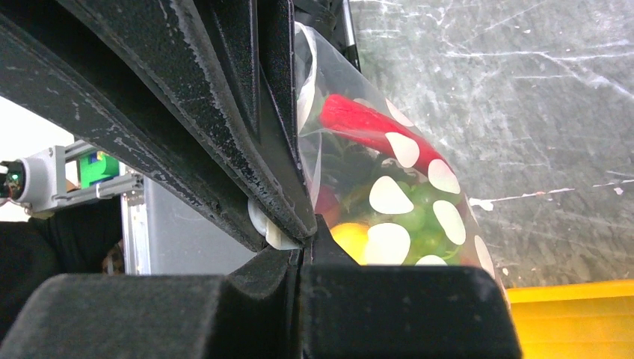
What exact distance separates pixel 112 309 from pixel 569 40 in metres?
0.481

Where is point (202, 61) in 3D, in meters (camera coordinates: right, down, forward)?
(-0.023, -0.022, 0.061)

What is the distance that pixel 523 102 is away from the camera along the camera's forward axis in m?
0.382

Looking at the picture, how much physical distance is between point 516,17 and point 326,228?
0.419 metres

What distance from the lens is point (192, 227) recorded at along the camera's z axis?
0.613 m

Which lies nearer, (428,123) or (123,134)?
(123,134)

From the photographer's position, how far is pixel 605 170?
1.129 feet

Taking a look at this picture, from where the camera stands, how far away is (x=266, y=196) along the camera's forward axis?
8.6 centimetres

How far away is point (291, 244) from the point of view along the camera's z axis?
0.101 metres

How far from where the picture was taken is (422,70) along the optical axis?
43.8cm

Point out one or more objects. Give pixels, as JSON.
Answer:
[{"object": "red chili pepper", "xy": [366, 123]}]

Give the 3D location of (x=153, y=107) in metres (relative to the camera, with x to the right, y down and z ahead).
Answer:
(-0.037, -0.015, 0.070)

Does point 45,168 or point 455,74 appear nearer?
point 455,74

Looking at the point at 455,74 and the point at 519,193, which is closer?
the point at 519,193

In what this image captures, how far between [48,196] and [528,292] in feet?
3.232

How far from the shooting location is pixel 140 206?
0.690 meters

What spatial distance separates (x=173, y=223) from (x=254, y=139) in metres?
0.629

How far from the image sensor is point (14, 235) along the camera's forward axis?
0.814 meters
